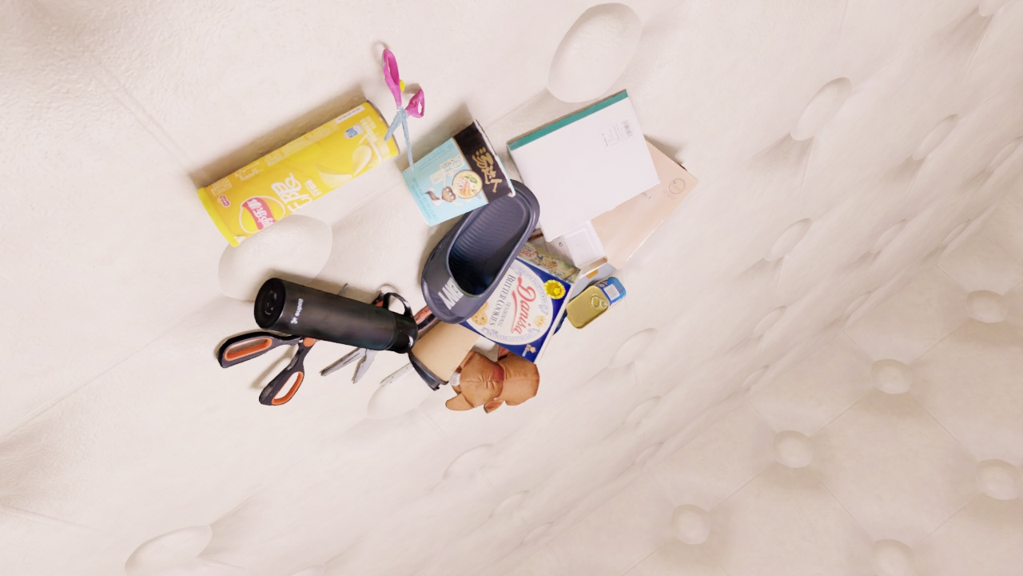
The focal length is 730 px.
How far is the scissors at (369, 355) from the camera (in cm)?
118.6
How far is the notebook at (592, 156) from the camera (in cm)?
106.4
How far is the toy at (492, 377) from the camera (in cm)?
140.5
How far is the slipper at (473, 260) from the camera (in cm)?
104.6
